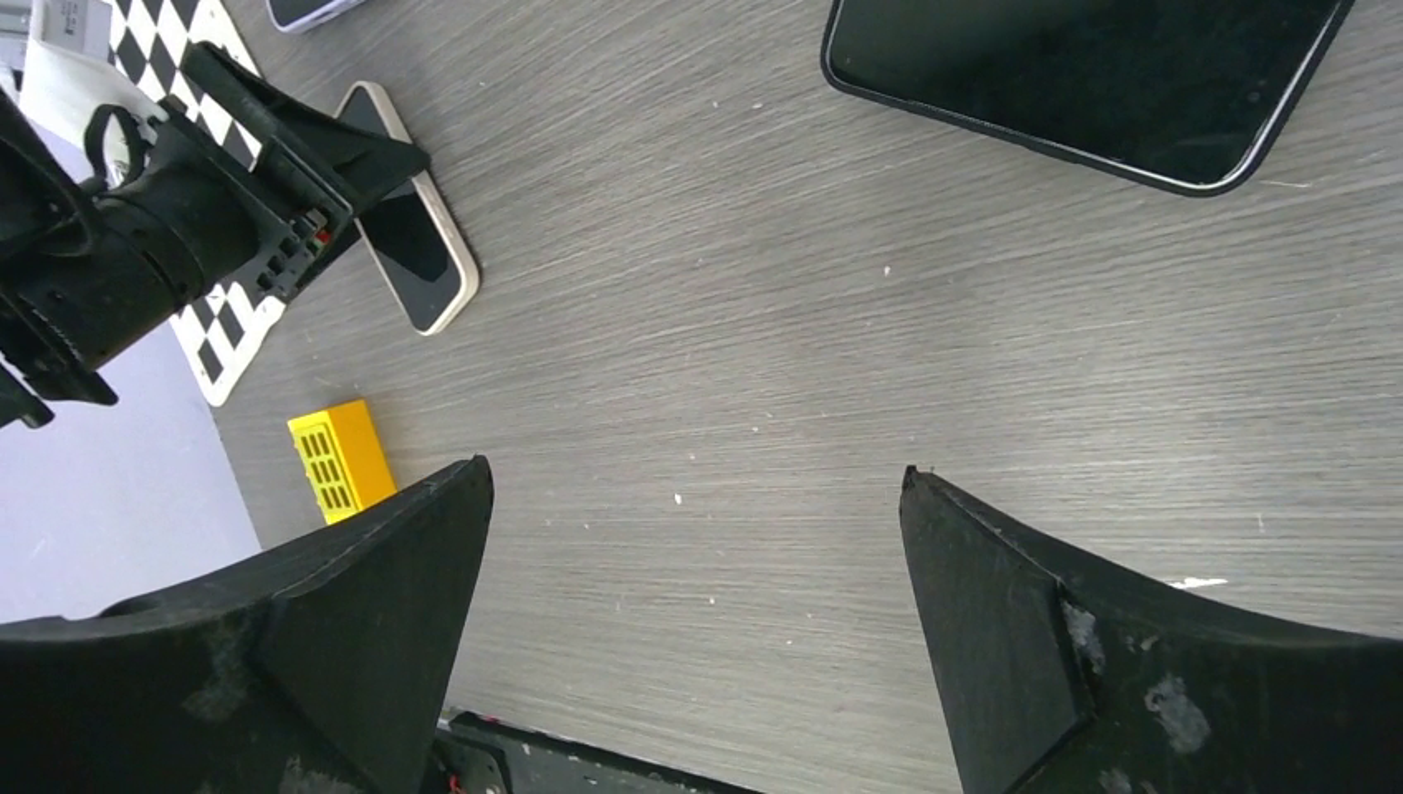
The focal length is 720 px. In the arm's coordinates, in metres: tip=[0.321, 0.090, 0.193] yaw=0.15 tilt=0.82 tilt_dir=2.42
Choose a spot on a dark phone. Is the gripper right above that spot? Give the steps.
Dark phone: at (1147, 90)
Going straight down, the gripper lands at: (949, 337)
Gap right in the image ≈ 0.058 m
Gap up in the image ≈ 0.089 m
Image right, in the arm's axes = (cos(yaw), sin(yaw)) = (cos(0.15), sin(0.15)) = (0.989, 0.149)
Image up, in the arm's axes = (-sin(yaw), cos(yaw)) = (-0.149, 0.989)
Move = gap right * image right + gap up * image up = 0.058 * (0.989, 0.149) + 0.089 * (-0.149, 0.989) = (0.044, 0.097) m
New position = tip + move = (0.321, 0.090) + (0.044, 0.097) = (0.365, 0.187) m
Length of the move = sqrt(0.044^2 + 0.097^2) = 0.107 m
Lined up (within 0.02 m)? 0.107 >= 0.02, so no
